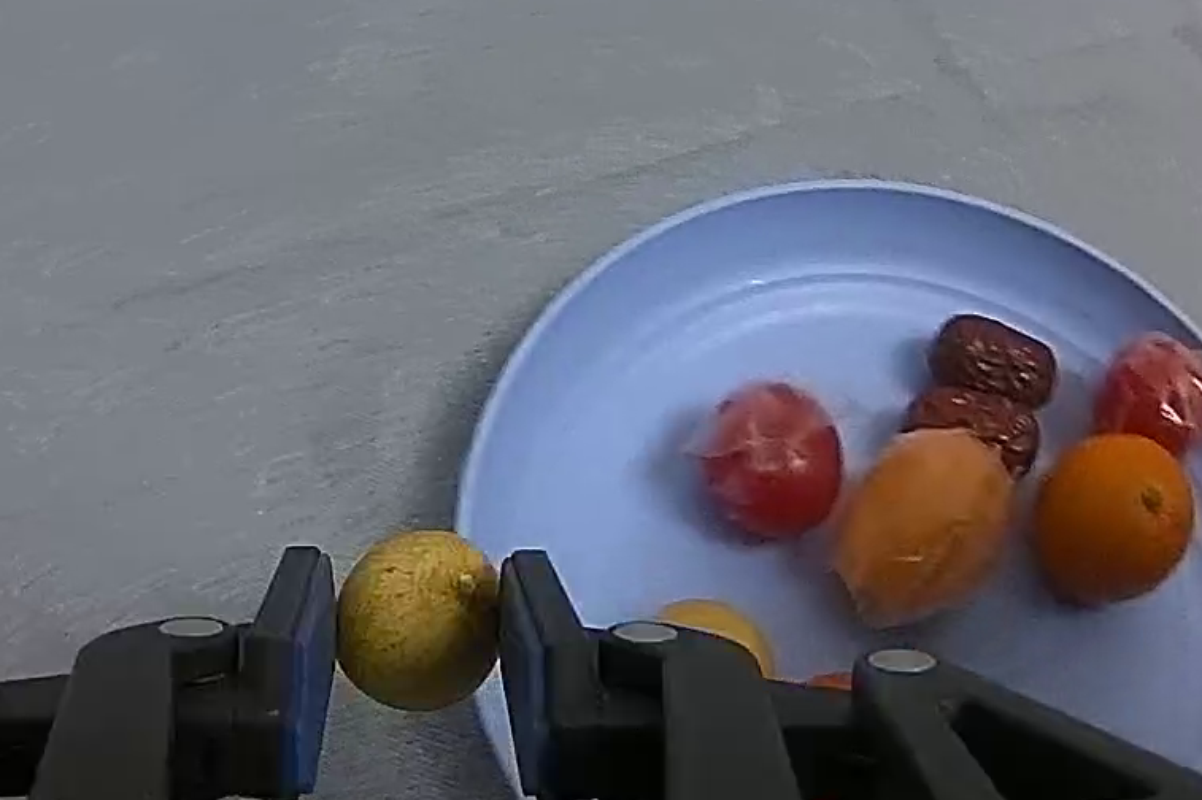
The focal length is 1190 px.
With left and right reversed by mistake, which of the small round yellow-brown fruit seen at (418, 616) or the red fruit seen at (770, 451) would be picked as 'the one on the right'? the small round yellow-brown fruit
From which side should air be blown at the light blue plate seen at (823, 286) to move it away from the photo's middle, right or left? left
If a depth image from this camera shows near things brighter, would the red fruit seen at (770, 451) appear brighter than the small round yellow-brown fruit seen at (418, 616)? no
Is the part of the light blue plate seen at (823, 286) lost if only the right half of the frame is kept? no
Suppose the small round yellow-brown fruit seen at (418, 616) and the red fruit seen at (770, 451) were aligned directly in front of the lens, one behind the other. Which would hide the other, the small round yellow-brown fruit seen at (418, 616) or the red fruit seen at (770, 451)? the small round yellow-brown fruit
